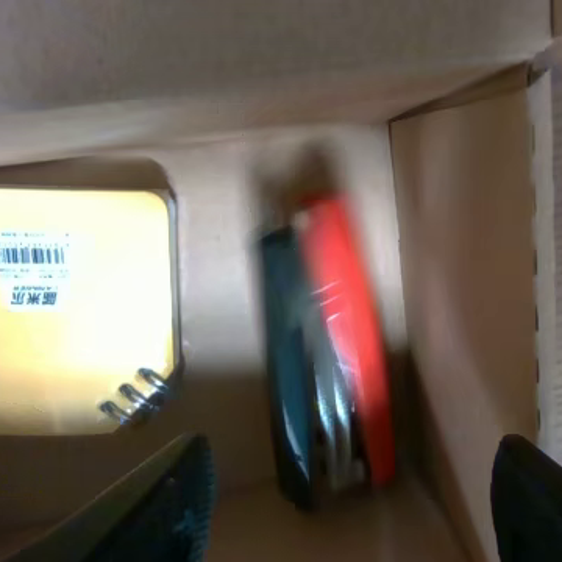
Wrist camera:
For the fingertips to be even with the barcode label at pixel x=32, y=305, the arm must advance 6 centimetres.
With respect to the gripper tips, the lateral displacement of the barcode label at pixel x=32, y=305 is 10 centimetres to the left.
